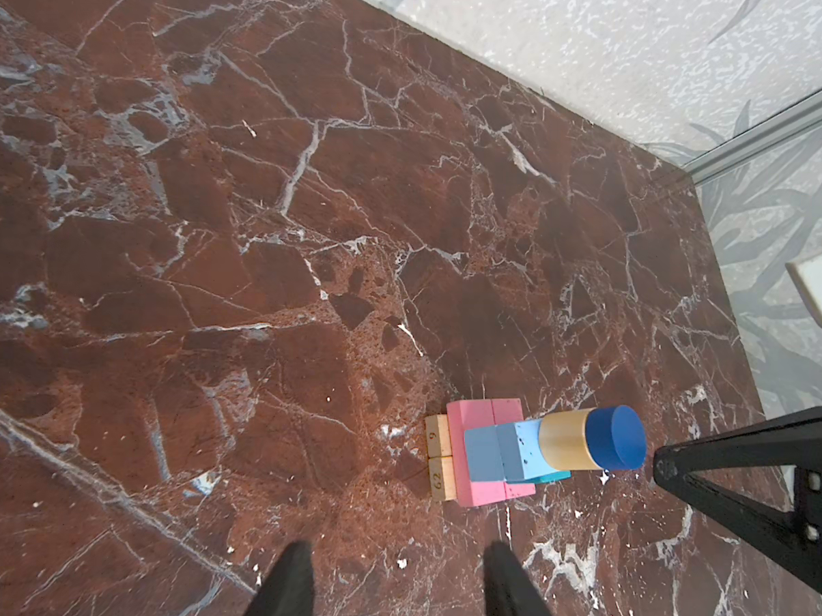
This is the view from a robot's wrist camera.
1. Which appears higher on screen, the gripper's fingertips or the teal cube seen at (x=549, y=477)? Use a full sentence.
In the image, the teal cube seen at (x=549, y=477) appears higher than the gripper's fingertips.
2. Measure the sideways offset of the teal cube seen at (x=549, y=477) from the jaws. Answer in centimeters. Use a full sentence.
Measured sideways from the fingers, the position of the teal cube seen at (x=549, y=477) is 8.9cm to the right.
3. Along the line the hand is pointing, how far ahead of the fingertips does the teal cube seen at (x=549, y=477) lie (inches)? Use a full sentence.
Looking down the gripper's axis, the fingertips are behind the teal cube seen at (x=549, y=477) by 5.5in.
